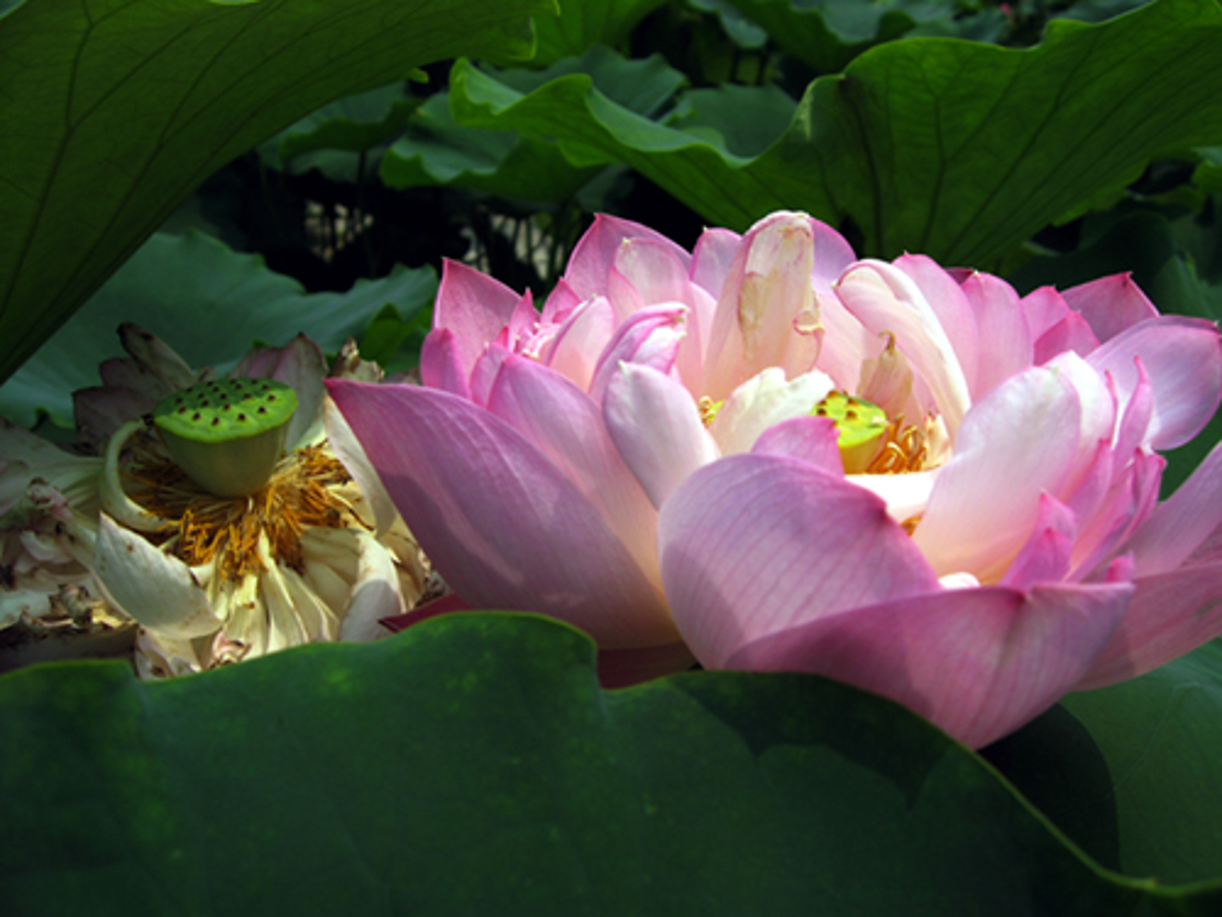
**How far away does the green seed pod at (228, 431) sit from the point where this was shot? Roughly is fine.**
roughly 43 centimetres

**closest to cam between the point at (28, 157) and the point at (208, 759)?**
the point at (208, 759)

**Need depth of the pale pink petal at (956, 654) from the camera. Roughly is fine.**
roughly 33 centimetres

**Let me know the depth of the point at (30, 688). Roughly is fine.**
roughly 31 centimetres

